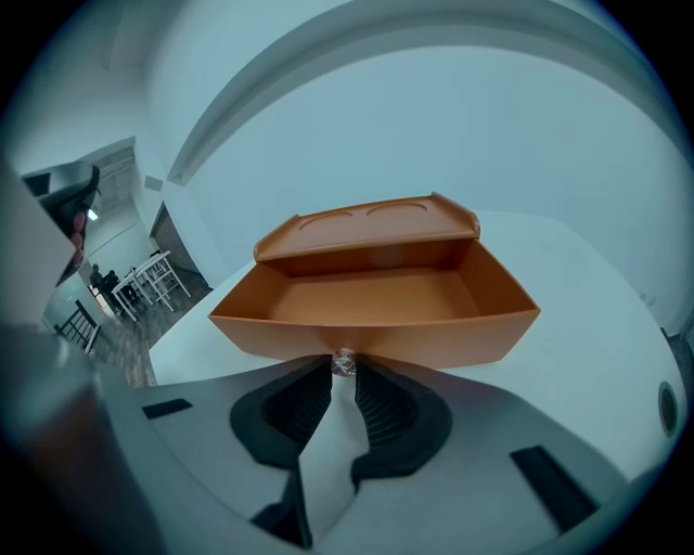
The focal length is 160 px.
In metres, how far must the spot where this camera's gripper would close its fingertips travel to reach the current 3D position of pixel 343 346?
0.007

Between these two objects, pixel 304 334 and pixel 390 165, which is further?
pixel 390 165

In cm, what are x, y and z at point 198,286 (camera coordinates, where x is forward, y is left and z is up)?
(241.5, 271.9, -20.7)

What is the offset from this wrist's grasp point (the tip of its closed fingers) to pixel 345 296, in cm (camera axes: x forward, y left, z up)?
(7.2, -0.6, 3.0)

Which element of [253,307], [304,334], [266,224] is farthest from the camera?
[266,224]

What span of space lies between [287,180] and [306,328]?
0.880m

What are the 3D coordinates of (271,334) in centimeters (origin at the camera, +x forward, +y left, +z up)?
(12.1, 6.0, -4.8)

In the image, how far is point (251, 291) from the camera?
0.563ft

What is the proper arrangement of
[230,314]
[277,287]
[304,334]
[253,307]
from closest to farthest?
[304,334] → [230,314] → [253,307] → [277,287]

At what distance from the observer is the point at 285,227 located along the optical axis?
23.4 centimetres

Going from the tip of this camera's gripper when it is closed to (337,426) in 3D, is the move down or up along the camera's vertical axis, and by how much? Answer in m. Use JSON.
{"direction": "down", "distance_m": 0.050}

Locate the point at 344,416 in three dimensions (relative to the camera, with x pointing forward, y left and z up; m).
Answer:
(0.093, 0.002, -0.098)

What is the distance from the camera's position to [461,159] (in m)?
0.427

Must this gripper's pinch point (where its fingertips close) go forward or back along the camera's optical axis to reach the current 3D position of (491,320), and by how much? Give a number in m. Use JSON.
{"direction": "back", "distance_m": 0.023}

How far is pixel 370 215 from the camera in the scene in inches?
8.20

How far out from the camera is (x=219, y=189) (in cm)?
100.0

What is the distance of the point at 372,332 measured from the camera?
103 mm

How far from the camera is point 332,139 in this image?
1.828ft

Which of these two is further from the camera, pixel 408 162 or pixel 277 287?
pixel 408 162

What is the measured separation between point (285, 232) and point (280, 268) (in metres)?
0.058

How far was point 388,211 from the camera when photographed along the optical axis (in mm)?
201

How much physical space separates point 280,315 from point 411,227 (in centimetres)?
17.0

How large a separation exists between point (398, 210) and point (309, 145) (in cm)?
68.0

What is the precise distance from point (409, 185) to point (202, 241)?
2308mm

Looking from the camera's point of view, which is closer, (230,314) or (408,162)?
(230,314)

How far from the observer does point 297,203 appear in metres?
0.818

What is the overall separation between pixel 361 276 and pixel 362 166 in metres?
0.590
